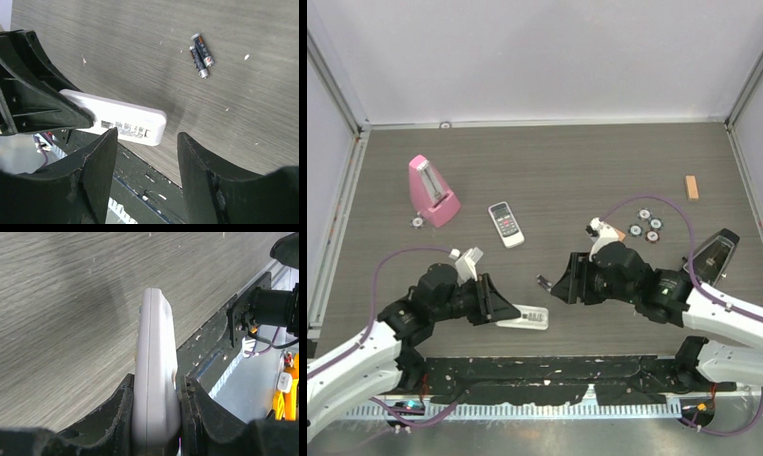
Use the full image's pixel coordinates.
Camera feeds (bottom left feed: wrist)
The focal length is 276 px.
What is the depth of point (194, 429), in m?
0.085
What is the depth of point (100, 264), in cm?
20.5
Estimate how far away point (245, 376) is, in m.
0.548
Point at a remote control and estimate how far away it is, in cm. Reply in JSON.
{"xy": [155, 346], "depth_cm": 14.0}
